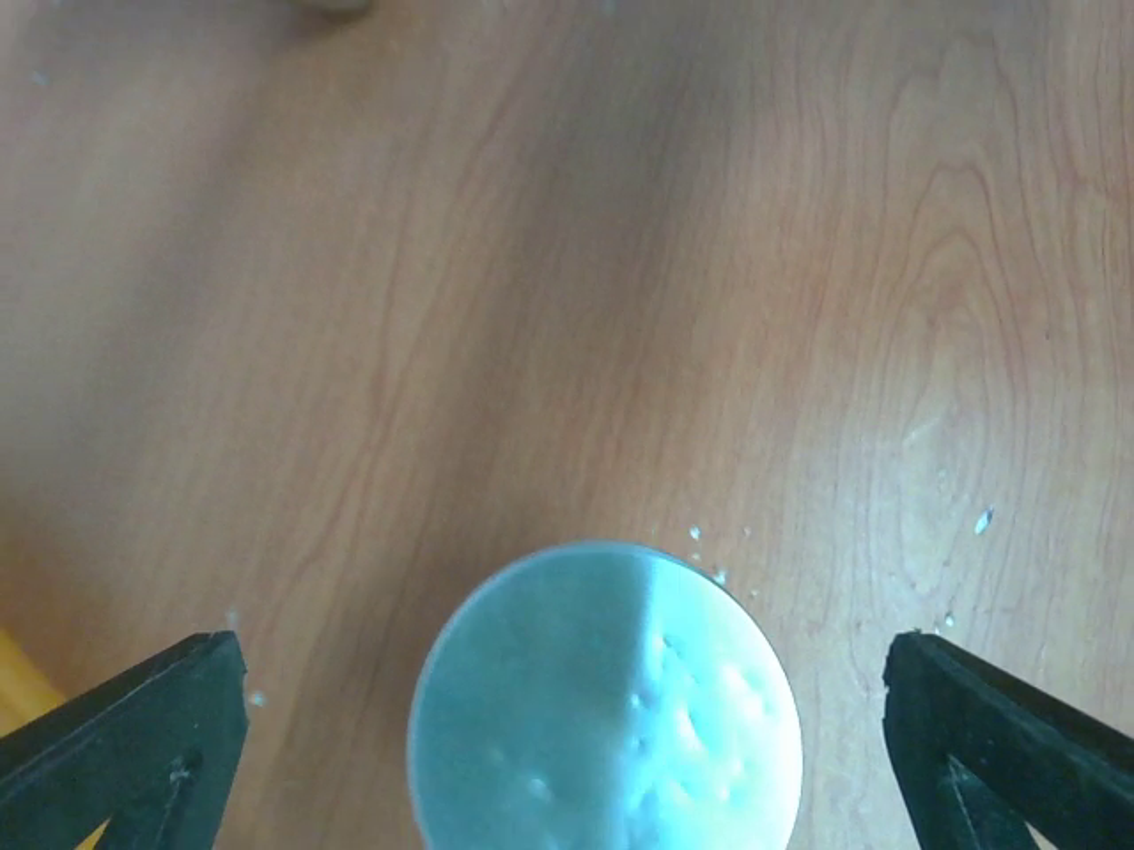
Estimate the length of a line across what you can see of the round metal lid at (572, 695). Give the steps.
True size ≈ 8.0 cm
Opposite edges: (415, 695), (791, 695)
Size in the image = 791 - 415 = 376 px
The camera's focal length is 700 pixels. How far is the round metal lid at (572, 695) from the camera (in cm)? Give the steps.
Depth = focal length × true size / size in the image = 700 × 8.0 / 376 = 14.9 cm
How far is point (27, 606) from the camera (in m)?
0.208
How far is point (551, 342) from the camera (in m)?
0.234
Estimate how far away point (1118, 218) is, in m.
0.251
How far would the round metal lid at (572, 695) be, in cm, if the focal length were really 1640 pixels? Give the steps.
Depth = focal length × true size / size in the image = 1640 × 8.0 / 376 = 34.9 cm
